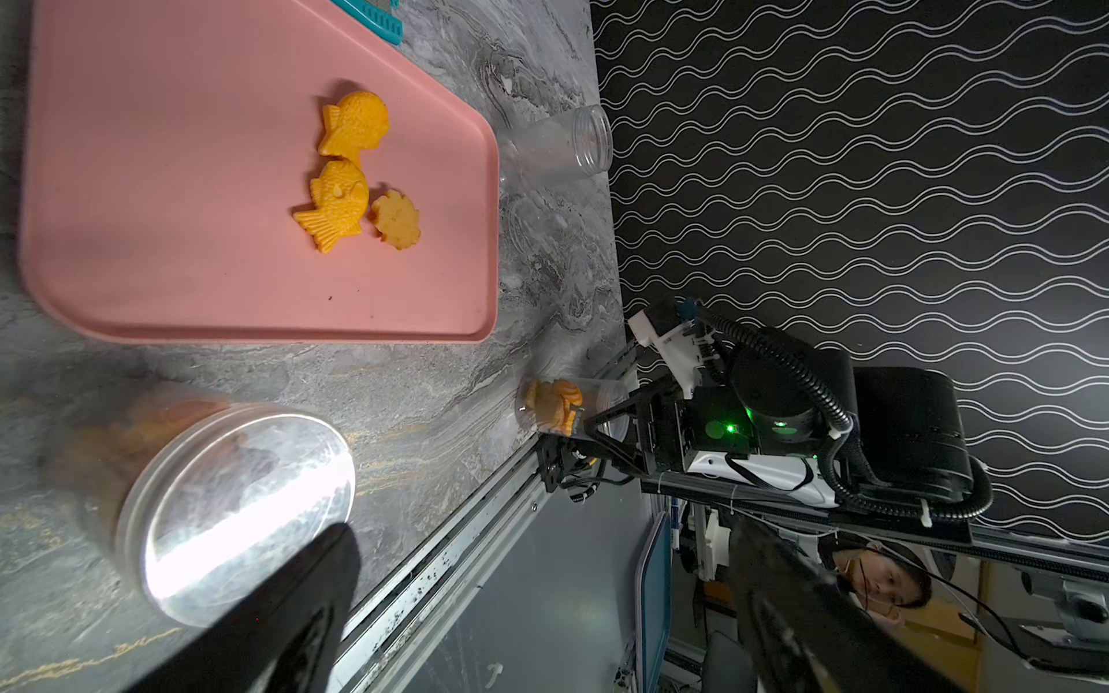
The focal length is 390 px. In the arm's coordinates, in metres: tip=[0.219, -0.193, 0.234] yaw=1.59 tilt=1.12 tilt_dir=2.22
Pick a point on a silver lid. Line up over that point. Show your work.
Silver lid: at (241, 509)
Spot straight below the gripper: (546, 547)
Offset right in the picture ≈ -0.025 m
Offset up in the picture ≈ -0.002 m
Picture right, in the arm's axes = (cos(yaw), sin(yaw)) = (cos(1.59), sin(1.59)) = (-0.019, 1.000)
Picture up, in the arm's axes = (-sin(yaw), cos(yaw)) = (-1.000, -0.019)
Move = offset right × picture right + offset up × picture up = -0.025 × (-0.019, 1.000) + (-0.002) × (-1.000, -0.019) = (0.002, -0.025) m
New position = tip + move = (0.219, -0.193) + (0.002, -0.025) = (0.221, -0.218) m
Length of the move = √(0.002² + (-0.025)²) = 0.025 m
Lined up to begin with (within 0.02 m)? 0.025 ≥ 0.02, so no
